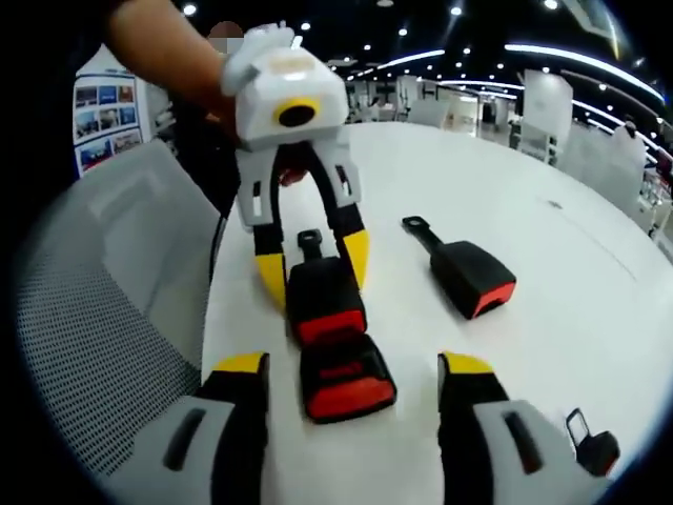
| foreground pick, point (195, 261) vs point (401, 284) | point (401, 284) |
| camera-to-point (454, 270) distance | 0.161 m |
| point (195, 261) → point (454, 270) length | 0.287 m |
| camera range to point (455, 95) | 4.210 m |
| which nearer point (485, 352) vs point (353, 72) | point (485, 352) |
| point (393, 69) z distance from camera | 4.379 m |
